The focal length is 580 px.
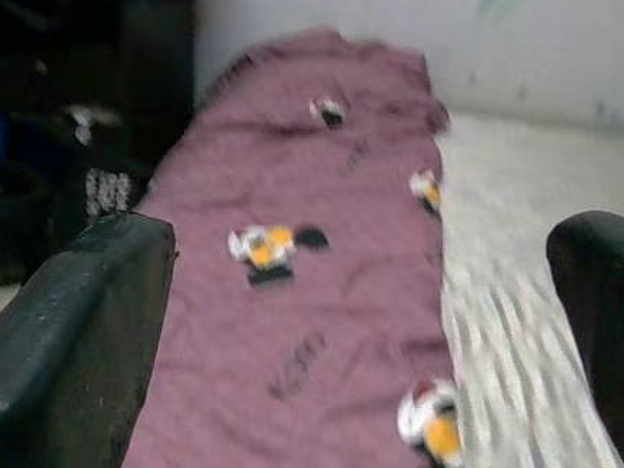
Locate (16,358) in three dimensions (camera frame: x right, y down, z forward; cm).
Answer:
(-3.0, 1.3, 6.0)

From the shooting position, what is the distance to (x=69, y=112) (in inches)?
43.65

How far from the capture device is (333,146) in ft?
3.370

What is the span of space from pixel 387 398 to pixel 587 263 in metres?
0.506

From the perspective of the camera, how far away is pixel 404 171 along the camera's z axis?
98.1cm

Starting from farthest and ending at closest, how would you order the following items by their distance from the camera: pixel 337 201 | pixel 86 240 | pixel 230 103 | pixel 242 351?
pixel 230 103 > pixel 337 201 > pixel 242 351 > pixel 86 240

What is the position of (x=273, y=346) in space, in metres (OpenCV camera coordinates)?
(-0.041, 0.118, 0.627)

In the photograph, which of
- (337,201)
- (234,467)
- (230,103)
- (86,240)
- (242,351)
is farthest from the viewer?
(230,103)

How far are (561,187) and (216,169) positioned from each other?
618 mm

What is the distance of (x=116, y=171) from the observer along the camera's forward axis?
1.140 m

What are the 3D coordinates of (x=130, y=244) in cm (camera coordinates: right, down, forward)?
(-2.5, 0.1, 8.0)

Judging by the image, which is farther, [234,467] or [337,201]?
[337,201]

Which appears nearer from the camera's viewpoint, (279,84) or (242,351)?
(242,351)

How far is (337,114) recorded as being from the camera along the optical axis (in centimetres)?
111.1

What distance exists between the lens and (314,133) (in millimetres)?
1049

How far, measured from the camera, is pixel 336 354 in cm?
61.9

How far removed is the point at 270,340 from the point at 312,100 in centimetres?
61.6

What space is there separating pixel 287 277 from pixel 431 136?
0.548m

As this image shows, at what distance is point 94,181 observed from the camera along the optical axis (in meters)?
1.141

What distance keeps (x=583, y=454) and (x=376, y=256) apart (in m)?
0.329

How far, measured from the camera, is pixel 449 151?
3.723 ft

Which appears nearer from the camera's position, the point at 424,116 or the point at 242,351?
the point at 242,351

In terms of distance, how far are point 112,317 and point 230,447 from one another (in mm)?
480
